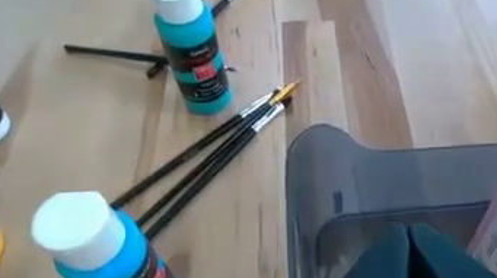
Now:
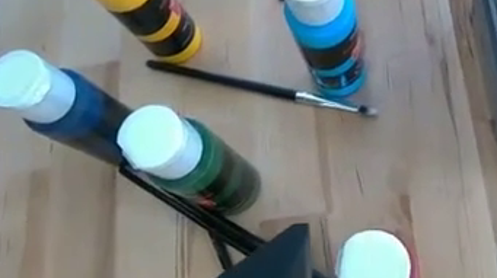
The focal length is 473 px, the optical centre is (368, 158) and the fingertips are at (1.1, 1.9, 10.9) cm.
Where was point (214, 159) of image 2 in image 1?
out of view
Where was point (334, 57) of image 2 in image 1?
out of view
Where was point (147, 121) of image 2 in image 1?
out of view
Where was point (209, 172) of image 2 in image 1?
out of view
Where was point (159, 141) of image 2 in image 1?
out of view
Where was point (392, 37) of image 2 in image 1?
[222, 261]
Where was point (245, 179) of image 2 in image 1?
out of view
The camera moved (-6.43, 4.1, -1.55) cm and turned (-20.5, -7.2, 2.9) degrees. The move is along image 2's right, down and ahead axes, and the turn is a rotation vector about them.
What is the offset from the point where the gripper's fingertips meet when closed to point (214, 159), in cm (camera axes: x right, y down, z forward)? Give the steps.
Same point in image 1: out of view, so can't triangulate
Estimated depth ≈ 21.8 cm
Right of the camera = (x - centre x) · depth / focal length = (214 - 368) · 21.8 / 473 = -7.1 cm
Down from the camera = (y - centre y) · depth / focal length = (159 - 158) · 21.8 / 473 = 0.0 cm
From the fingertips = (right, down, depth) - fingertips = (-7.1, 0.0, 21.8) - (1.1, 1.9, 10.9) = (-8.2, -1.9, 10.9) cm
Between the fingers? no
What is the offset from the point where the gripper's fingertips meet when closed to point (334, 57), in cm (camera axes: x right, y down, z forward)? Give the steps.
Same point in image 1: out of view, so can't triangulate
Estimated depth ≈ 24.4 cm
Right of the camera = (x - centre x) · depth / focal length = (334 - 368) · 24.4 / 473 = -1.8 cm
Down from the camera = (y - centre y) · depth / focal length = (57 - 158) · 24.4 / 473 = -5.2 cm
From the fingertips = (right, down, depth) - fingertips = (-1.8, -5.2, 24.4) - (1.1, 1.9, 10.9) = (-2.9, -7.1, 13.5) cm
Between the fingers? no
